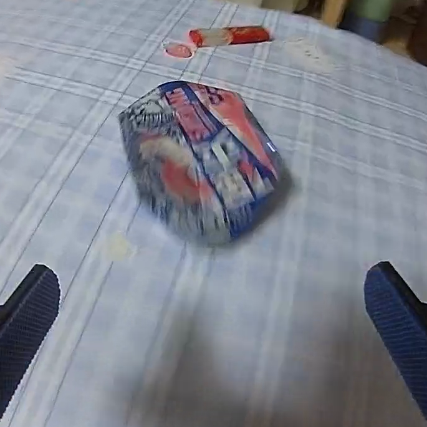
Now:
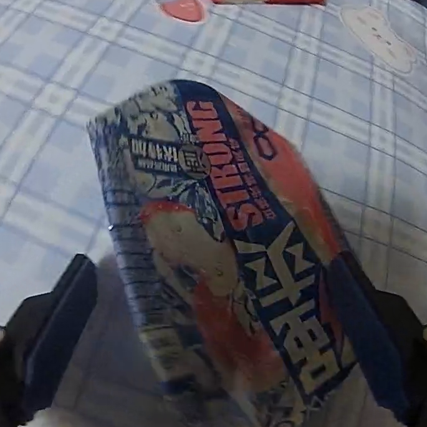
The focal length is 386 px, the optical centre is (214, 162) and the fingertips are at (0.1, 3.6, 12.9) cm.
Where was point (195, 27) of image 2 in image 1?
[187, 60]
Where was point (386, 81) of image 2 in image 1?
[312, 78]
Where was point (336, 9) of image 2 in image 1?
[279, 42]
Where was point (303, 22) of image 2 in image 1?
[256, 52]
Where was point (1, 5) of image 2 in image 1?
[68, 53]
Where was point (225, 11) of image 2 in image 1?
[205, 50]
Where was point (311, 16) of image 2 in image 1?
[262, 48]
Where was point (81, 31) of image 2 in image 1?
[121, 65]
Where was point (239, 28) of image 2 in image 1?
[213, 59]
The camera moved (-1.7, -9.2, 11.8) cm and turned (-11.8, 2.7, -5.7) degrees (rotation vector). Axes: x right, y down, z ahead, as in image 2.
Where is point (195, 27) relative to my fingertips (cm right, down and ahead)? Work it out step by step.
Same point in image 1: (187, 60)
Lens distortion: small
With the camera's turn undone = (187, 60) rotated by (11.8, -2.7, 5.7) degrees = (181, -35)
Shift in y = -35 − 27 = -62 px
Pixels from centre = -35 − 162 = -197 px
Depth = (focal length × move down − pixels from centre × move ahead) ÷ shift = (386 × (-9.2) − (-197) × 11.8) ÷ (-62) = (-3551.2 − (-2324.6)) ÷ (-62) = -1226.6 ÷ (-62) = 19.8 cm
Right of the camera ≈ -1.0 cm
Down from the camera ≈ -7.2 cm
Offset = (right, down, depth) − fingertips = (-1.0, -7.2, 19.8) − (0.1, 3.6, 12.9) = (-1.1, -10.8, 6.9) cm
Would the fingertips close on that exact spot? no
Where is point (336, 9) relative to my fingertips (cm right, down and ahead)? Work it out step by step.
Same point in image 1: (279, 42)
Lens distortion: too large to triangulate
Estimated depth ≈ 24.6 cm
Right of the camera ≈ 8.6 cm
Down from the camera ≈ -10.8 cm
Offset = (right, down, depth) − fingertips = (8.6, -10.8, 24.6) − (0.1, 3.6, 12.9) = (8.5, -14.4, 11.7) cm
Would the fingertips close on that exact spot? no
